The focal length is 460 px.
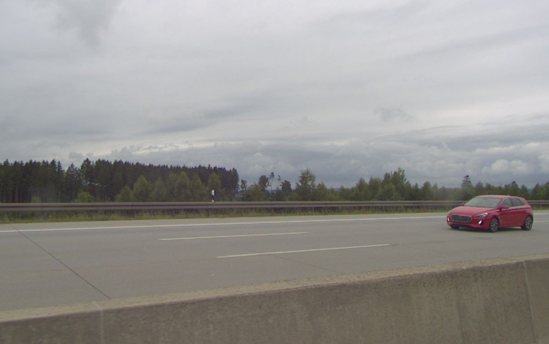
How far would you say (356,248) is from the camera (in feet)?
42.3

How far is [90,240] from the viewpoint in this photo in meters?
12.3

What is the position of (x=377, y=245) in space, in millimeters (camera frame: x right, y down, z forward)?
(2922, 2042, 13760)

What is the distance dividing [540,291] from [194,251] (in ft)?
26.9

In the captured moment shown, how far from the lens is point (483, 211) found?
21.4 meters

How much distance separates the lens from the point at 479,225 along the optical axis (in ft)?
69.4

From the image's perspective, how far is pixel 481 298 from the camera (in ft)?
11.9

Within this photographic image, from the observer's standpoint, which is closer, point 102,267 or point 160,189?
point 102,267

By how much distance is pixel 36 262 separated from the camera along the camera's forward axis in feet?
29.8

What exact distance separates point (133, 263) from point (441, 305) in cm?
724

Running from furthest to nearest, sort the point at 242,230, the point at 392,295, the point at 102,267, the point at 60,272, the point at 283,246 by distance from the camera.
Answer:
the point at 242,230 > the point at 283,246 > the point at 102,267 > the point at 60,272 > the point at 392,295

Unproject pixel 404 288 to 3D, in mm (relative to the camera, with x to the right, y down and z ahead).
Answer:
(827, 721, 3093)

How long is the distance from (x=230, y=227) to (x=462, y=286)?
1413 centimetres

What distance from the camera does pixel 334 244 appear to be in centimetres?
1361

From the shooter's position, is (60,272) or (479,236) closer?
(60,272)

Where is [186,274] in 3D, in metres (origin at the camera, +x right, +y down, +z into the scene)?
(-1.68, 1.87, 8.57)

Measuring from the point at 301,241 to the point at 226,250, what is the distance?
302cm

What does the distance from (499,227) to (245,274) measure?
15.5m

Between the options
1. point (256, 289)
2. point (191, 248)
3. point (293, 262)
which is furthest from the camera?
point (191, 248)

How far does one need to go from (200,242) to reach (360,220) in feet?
36.7

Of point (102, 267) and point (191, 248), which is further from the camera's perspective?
point (191, 248)

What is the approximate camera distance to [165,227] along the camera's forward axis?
16204mm

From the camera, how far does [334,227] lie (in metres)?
18.2
